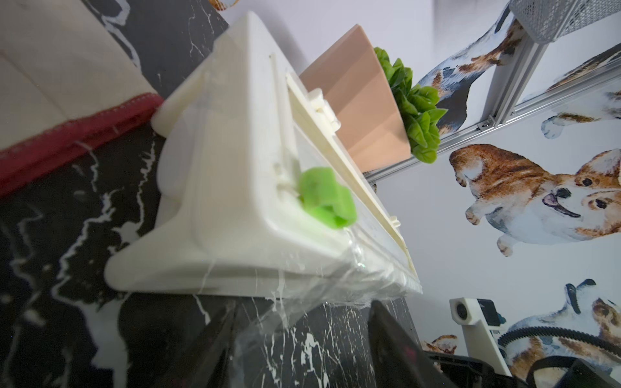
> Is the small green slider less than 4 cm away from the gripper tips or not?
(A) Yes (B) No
(B)
